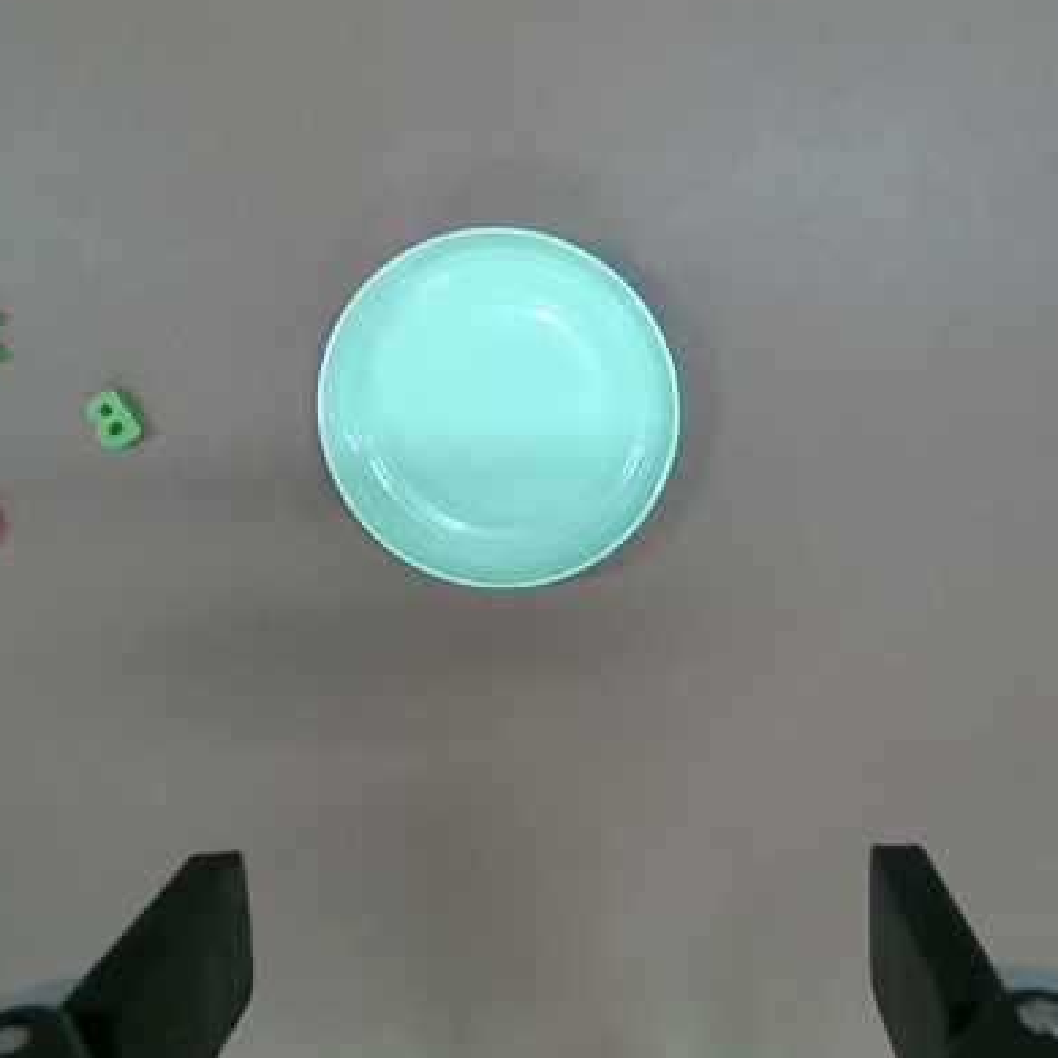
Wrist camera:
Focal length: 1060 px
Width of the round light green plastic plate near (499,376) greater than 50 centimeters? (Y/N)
N.
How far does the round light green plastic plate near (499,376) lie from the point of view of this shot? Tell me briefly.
Approximately 59.3 centimeters.
